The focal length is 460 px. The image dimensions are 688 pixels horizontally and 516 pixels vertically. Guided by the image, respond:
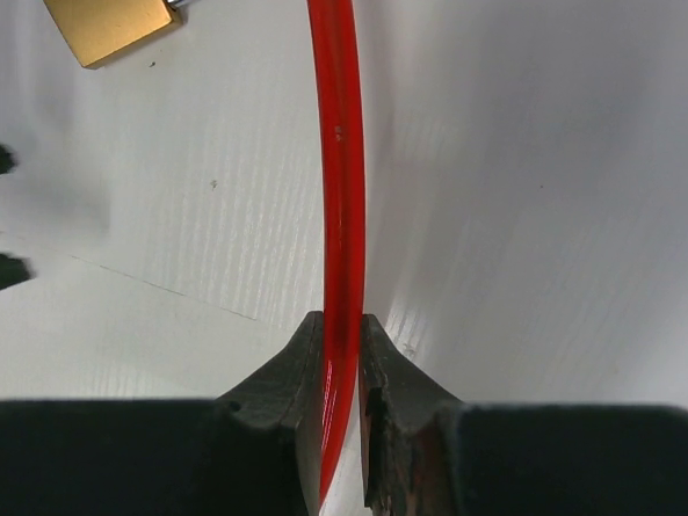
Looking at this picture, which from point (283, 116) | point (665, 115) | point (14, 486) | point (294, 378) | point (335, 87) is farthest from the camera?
point (283, 116)

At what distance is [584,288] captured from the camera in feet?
0.55

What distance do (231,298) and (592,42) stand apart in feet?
0.56

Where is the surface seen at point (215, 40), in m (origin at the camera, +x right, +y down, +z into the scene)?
(-0.051, -0.087, 0.182)

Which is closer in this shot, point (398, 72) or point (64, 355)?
point (398, 72)

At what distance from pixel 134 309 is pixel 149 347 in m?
0.02

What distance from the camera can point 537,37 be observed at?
15.4 centimetres

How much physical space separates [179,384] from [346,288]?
13.3cm

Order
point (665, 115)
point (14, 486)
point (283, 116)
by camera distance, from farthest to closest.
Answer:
point (283, 116) → point (665, 115) → point (14, 486)

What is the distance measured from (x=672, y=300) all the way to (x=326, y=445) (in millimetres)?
135

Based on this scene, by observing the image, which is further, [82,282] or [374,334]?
[82,282]

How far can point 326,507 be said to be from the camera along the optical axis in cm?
21.9

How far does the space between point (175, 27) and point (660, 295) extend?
0.21 metres

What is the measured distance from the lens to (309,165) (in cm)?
18.4

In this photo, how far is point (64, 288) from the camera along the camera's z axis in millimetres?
230

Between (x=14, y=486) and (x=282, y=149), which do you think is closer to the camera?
(x=14, y=486)

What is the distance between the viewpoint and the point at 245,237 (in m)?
0.20

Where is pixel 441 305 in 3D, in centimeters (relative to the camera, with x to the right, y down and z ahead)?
(3.9, 1.9, 18.3)

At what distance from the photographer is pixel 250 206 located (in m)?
0.19

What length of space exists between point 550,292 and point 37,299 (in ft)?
0.81

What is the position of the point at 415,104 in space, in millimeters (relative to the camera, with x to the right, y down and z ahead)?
(27, -57, 169)

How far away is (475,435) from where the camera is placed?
33 millimetres

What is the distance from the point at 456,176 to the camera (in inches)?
6.72
